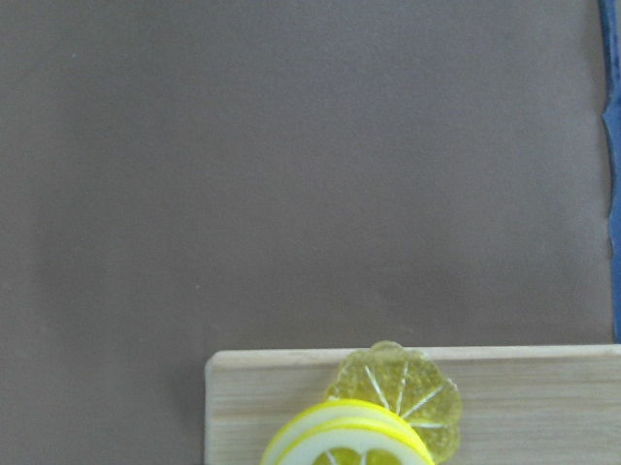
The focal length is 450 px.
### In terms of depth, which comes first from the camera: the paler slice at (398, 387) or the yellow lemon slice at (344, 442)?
yellow lemon slice

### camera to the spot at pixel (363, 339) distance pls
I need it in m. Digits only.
0.176

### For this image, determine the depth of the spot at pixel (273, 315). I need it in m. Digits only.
0.176

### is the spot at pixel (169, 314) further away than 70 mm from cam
yep

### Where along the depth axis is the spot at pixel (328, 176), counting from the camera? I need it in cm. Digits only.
18.2

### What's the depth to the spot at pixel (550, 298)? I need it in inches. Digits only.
7.1

